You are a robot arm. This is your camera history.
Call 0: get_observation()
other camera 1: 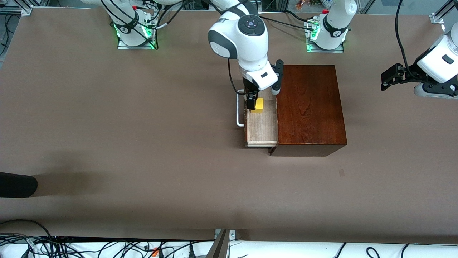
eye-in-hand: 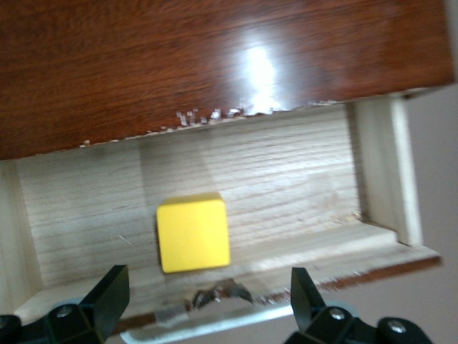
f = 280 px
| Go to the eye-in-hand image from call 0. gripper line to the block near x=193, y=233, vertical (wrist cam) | 1.3 cm up. |
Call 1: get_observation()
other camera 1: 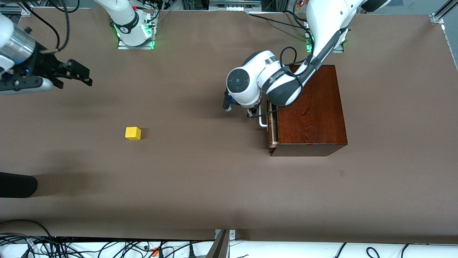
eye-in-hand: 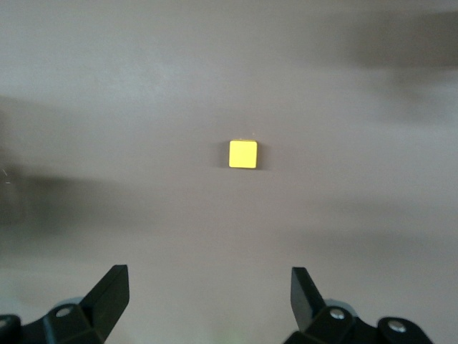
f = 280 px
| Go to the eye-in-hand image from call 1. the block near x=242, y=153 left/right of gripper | Right. |
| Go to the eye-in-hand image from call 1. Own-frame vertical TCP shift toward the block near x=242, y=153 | Up. |
